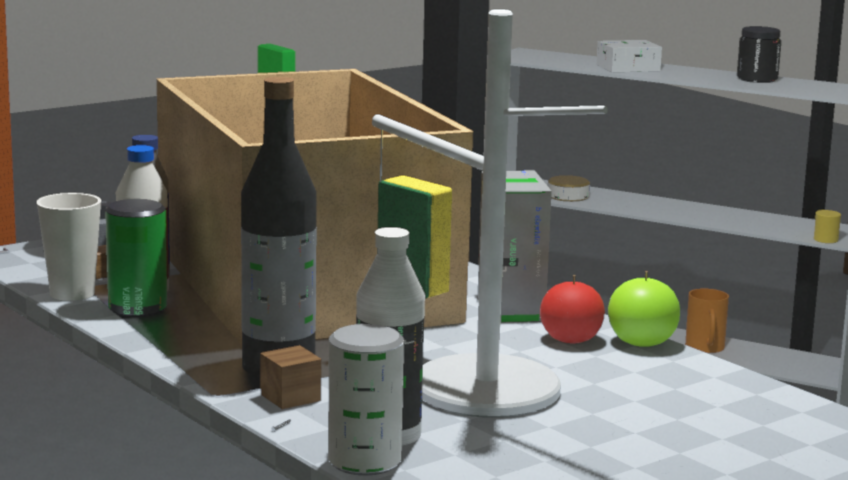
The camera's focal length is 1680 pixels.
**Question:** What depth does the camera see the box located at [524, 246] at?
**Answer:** Around 6.2 feet.

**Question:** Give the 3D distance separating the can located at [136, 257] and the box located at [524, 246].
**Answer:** Around 1.4 feet.

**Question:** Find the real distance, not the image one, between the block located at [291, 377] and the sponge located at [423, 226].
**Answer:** Around 0.7 feet.

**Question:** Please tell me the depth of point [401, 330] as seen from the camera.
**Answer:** Around 5.0 feet.

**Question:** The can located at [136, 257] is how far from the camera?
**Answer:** Around 6.1 feet.

